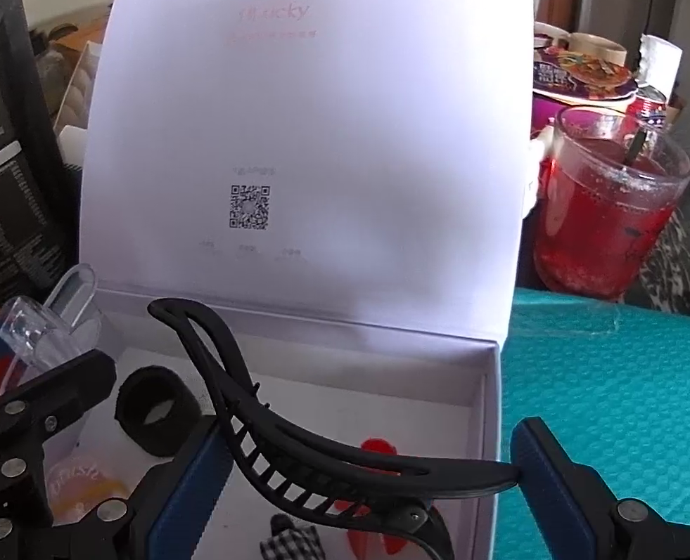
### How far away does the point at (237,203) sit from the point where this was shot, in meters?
0.180 m

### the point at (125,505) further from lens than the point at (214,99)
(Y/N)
N

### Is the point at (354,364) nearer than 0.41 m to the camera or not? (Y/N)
Y

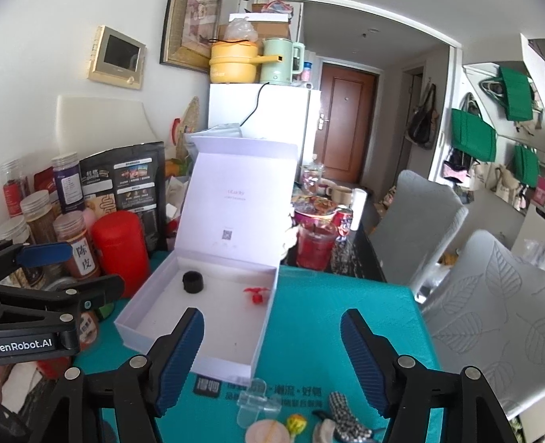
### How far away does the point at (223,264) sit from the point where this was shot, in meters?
0.475 m

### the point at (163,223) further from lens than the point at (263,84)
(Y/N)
N

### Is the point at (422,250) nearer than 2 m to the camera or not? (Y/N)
Y

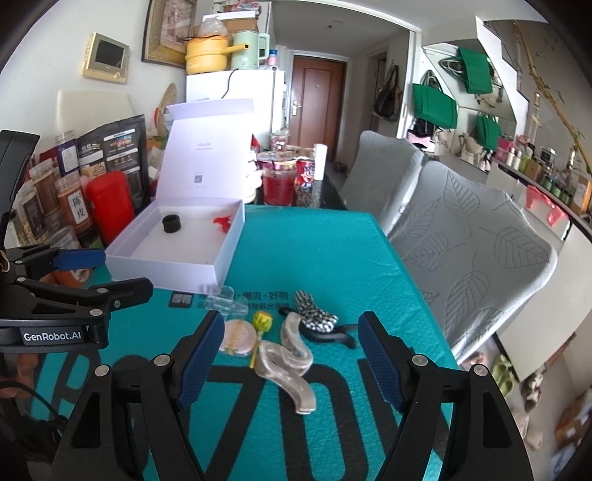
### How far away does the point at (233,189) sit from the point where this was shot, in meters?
0.465 m

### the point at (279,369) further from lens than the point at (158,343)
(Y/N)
N

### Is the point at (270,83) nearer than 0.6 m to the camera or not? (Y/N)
N

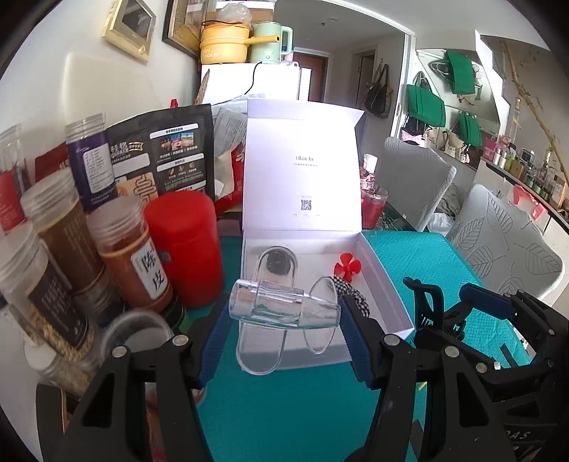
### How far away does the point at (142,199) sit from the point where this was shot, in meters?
0.278 m

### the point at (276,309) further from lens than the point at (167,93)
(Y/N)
N

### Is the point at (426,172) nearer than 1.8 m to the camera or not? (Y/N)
Y

